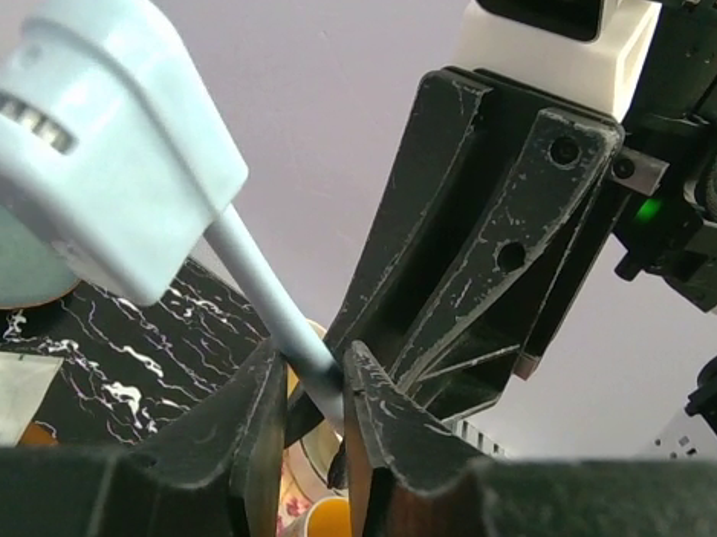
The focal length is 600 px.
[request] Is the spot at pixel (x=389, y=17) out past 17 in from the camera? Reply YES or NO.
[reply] YES
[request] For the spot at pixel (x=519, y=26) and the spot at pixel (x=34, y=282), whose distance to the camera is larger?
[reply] The spot at pixel (x=34, y=282)
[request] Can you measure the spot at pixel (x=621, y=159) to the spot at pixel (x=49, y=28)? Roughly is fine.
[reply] 6 in
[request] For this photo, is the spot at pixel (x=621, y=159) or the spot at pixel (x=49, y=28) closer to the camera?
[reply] The spot at pixel (x=49, y=28)
